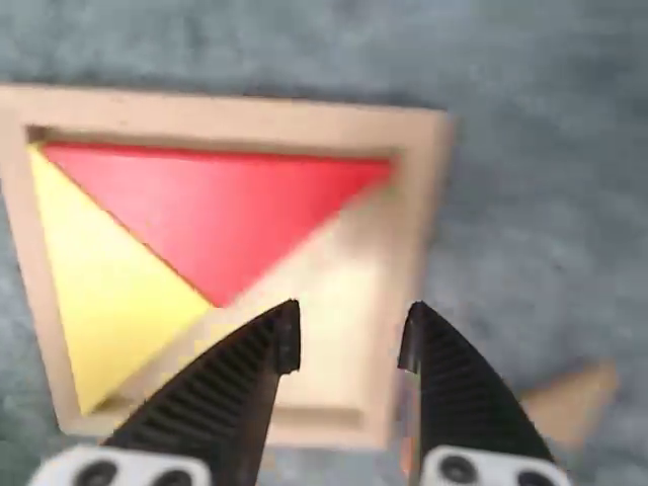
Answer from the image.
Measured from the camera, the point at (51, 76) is 12.8 cm away.
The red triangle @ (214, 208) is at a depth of 13.3 cm.
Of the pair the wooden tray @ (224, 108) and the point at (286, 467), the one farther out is the point at (286, 467).
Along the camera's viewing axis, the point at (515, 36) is 11.8 cm out.
